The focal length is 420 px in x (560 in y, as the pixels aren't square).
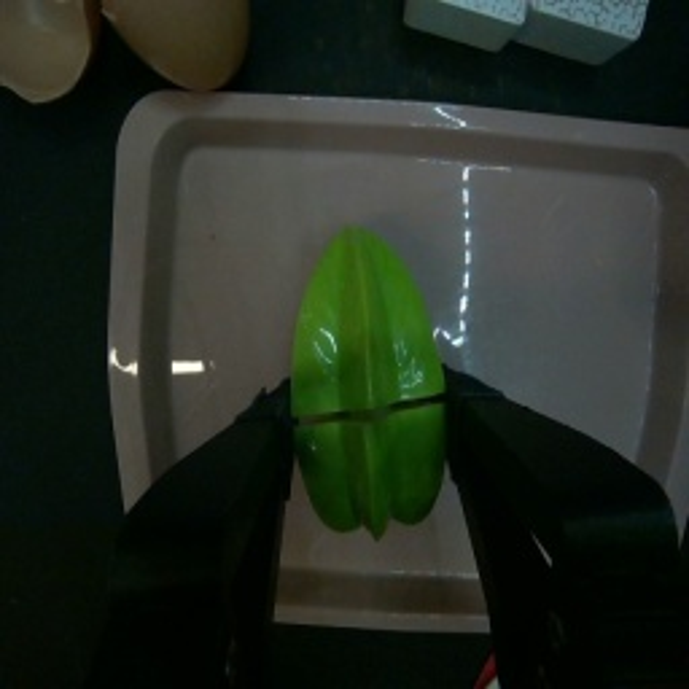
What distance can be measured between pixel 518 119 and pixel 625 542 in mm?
113

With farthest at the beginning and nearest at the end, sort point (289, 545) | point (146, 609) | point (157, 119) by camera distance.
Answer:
point (289, 545) > point (157, 119) > point (146, 609)

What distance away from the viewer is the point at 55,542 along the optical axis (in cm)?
17.4

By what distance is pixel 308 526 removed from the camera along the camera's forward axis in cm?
17.4

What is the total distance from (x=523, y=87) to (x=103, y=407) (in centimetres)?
18.6

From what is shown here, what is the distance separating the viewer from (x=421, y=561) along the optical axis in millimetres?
177

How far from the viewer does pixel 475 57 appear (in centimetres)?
15.3

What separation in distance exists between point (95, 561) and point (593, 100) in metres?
0.24

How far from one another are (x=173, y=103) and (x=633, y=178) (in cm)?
16.8

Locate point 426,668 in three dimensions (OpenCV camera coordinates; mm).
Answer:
(37, 107, 185)

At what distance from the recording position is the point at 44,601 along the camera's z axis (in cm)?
17.8

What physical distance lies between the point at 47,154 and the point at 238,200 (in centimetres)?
7.3

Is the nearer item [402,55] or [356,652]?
[402,55]

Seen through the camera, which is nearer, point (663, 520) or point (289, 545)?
point (663, 520)

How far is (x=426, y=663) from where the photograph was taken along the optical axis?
185mm

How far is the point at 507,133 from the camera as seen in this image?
14.6cm

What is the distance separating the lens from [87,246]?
0.16 meters

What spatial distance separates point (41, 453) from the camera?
170 mm

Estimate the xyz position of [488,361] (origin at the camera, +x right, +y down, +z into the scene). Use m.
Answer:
(0.057, 0.005, 0.166)

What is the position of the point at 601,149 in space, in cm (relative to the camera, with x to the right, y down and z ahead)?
(9.1, -5.2, 14.8)

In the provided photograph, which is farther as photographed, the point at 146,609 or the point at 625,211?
the point at 625,211

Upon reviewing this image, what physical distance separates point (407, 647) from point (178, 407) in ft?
0.41

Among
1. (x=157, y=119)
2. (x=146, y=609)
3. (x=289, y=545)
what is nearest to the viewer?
(x=146, y=609)
